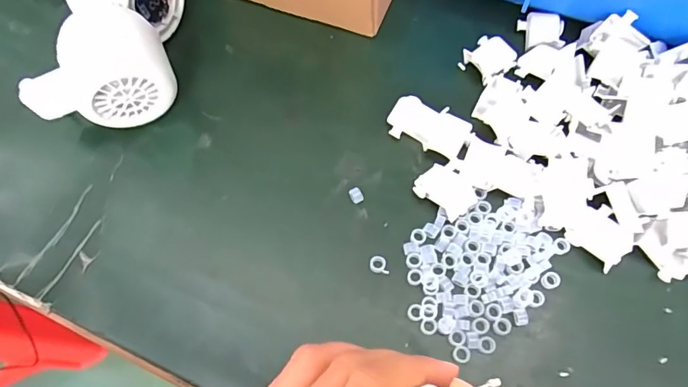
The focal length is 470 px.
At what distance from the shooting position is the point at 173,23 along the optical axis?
0.34 meters

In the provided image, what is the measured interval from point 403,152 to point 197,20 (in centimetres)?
18.7

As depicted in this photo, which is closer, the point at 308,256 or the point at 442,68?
the point at 308,256

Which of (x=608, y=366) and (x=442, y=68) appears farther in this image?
(x=442, y=68)

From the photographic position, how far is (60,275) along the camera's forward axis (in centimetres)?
27.5

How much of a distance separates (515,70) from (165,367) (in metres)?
0.28

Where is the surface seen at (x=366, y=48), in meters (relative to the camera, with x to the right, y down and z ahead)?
(0.016, -0.101, 0.327)

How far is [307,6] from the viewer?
1.077ft

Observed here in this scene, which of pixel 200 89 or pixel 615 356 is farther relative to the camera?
pixel 200 89

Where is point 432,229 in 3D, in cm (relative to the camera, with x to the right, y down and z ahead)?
(5.1, 2.1, 27.0)

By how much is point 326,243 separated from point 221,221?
6.6 centimetres

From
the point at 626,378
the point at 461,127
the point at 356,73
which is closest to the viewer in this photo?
the point at 626,378

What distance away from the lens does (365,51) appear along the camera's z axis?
32.6 cm

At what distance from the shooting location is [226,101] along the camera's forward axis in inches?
12.53

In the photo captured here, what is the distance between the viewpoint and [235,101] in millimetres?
318

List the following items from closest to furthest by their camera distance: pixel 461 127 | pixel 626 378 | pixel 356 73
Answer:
1. pixel 626 378
2. pixel 461 127
3. pixel 356 73

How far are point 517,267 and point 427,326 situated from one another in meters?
0.06

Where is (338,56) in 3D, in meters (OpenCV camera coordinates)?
(-0.004, -0.095, 0.326)

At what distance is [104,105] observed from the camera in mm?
282

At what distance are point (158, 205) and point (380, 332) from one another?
0.507 ft

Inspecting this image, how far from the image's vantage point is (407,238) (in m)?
0.27

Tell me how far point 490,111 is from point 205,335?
0.21m

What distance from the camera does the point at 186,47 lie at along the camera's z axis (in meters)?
0.34
